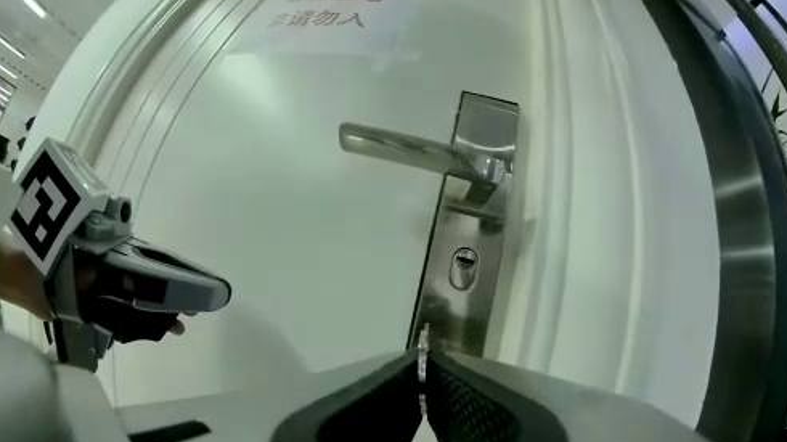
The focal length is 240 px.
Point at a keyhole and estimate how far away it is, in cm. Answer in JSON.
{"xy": [461, 262], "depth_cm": 21.4}
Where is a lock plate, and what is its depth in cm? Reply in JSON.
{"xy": [485, 122], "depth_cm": 24.9}
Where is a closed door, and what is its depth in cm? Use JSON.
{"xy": [228, 187], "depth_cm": 23.3}
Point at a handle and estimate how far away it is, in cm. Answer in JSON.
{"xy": [407, 147], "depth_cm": 17.2}
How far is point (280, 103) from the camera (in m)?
0.257
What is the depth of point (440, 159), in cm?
17.4
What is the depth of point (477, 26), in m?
0.292
